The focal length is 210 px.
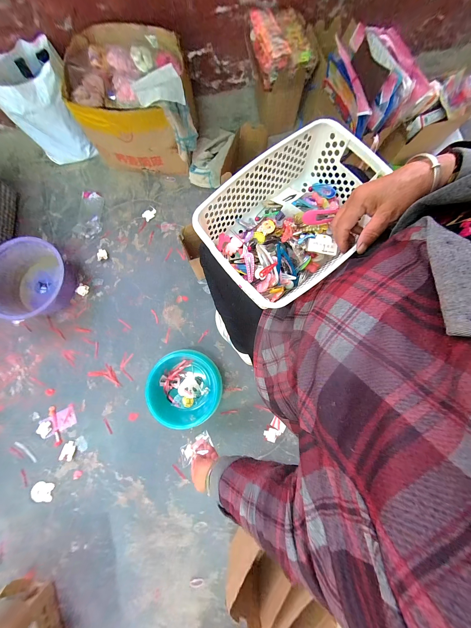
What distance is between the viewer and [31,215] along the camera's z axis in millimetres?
871

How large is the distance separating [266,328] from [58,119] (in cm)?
114.8

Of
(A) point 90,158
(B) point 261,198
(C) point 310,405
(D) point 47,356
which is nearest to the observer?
(C) point 310,405

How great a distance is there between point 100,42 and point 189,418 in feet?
4.246

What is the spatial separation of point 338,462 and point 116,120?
1.035 m

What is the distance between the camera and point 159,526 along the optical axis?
0.674m

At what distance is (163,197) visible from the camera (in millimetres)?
893

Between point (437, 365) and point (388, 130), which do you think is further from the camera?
point (388, 130)

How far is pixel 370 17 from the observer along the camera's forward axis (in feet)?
2.713

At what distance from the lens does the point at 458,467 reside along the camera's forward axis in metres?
0.104

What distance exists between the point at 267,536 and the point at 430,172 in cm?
49.9

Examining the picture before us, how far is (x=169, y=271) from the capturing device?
32.54 inches

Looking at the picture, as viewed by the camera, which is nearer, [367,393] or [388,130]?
[367,393]

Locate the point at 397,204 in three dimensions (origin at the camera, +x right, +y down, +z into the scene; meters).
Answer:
(0.201, -0.136, 0.258)

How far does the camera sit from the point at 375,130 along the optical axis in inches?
25.61

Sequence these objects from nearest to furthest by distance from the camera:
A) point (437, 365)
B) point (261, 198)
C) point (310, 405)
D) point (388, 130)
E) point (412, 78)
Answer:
point (437, 365), point (310, 405), point (261, 198), point (412, 78), point (388, 130)

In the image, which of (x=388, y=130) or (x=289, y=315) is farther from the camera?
(x=388, y=130)

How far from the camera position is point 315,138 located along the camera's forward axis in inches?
13.76

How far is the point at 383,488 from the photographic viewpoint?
11.5 centimetres

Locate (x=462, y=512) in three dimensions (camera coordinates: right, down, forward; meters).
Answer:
(0.104, 0.091, 0.095)

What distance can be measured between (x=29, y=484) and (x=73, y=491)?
147mm

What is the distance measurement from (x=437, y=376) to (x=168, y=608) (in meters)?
1.066

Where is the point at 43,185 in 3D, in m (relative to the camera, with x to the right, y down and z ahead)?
(-0.860, -0.577, 0.928)
